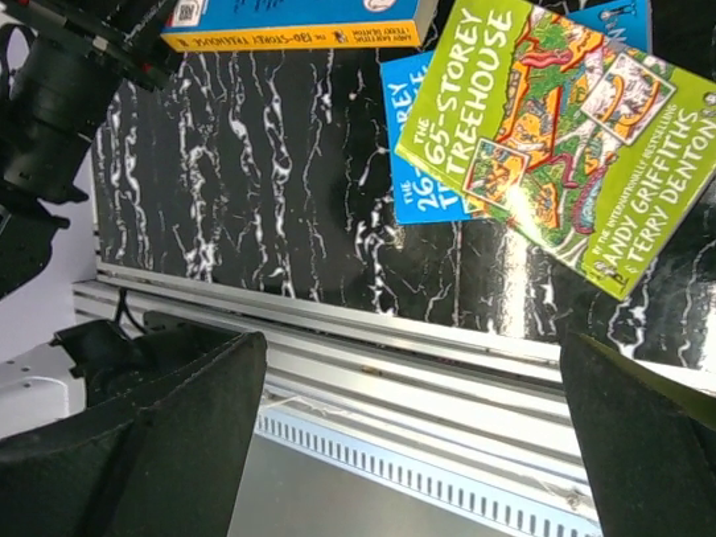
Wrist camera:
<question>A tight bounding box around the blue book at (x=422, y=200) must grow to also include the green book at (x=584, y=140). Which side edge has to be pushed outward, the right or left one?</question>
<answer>right</answer>
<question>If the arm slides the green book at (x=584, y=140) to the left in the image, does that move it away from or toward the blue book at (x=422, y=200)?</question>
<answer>toward</answer>
